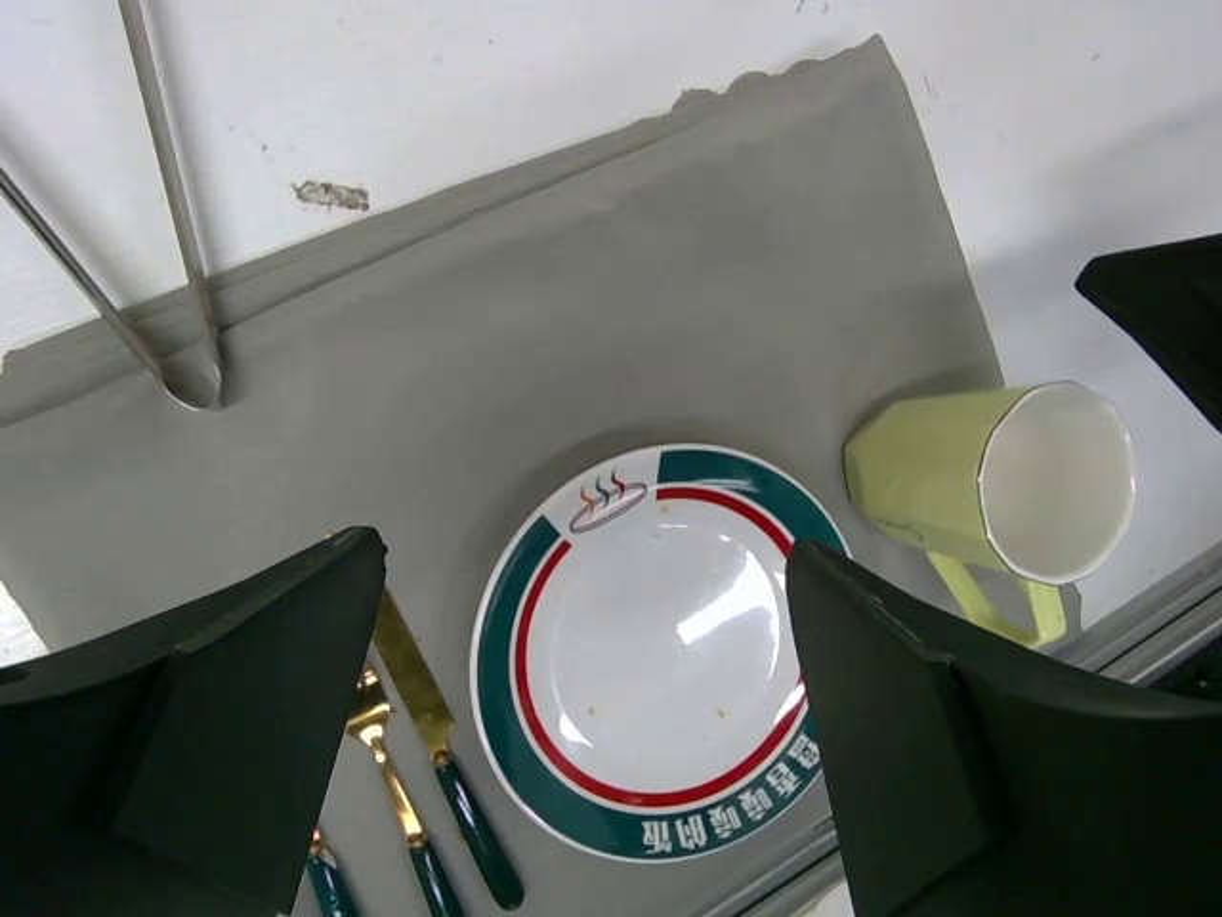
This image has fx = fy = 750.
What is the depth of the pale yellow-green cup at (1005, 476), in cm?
31.4
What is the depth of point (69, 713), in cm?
6.7
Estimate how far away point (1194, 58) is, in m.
0.461
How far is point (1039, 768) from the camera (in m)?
0.061
